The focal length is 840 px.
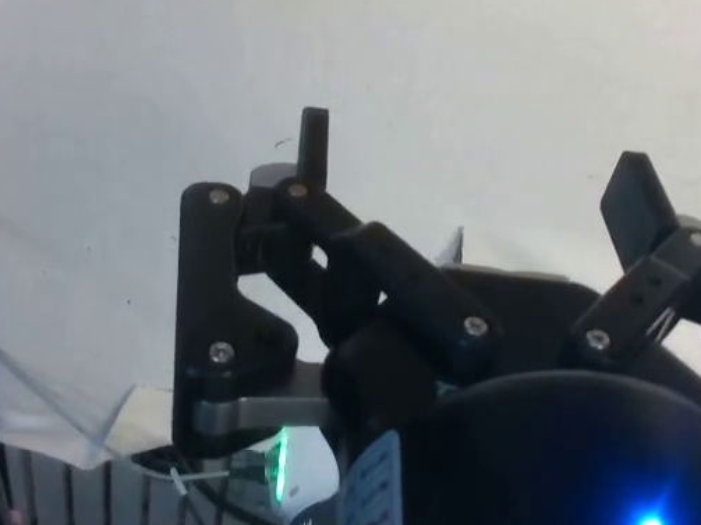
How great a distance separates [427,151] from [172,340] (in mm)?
291

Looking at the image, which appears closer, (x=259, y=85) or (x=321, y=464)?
(x=259, y=85)

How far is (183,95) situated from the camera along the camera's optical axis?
58.2 centimetres

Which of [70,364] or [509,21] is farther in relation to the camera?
[70,364]

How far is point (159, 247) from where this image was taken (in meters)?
0.67

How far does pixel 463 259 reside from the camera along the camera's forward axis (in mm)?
666

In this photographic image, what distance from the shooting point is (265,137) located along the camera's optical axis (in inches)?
23.74

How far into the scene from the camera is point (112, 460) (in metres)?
0.87

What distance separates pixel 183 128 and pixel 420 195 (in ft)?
0.59

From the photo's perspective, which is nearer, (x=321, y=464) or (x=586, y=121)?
(x=586, y=121)

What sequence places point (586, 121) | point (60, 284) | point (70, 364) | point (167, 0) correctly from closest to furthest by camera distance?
1. point (167, 0)
2. point (586, 121)
3. point (60, 284)
4. point (70, 364)

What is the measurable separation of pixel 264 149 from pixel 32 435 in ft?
1.36

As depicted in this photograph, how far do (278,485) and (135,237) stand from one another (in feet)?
0.80

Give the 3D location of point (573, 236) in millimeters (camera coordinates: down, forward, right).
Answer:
(-21, 658, 174)

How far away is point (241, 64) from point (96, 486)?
0.53 metres

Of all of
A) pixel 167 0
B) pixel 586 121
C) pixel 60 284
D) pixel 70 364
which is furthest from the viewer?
pixel 70 364

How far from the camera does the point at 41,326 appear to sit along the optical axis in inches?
28.97

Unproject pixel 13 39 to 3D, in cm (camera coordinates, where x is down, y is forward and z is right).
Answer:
(-14.4, 55.7, -21.8)

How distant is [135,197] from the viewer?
64.1cm

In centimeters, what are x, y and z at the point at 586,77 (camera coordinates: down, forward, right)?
(-12.4, 56.7, 15.8)

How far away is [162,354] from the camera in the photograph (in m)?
0.76

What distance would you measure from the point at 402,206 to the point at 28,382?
1.283 ft

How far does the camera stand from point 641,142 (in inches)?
23.63
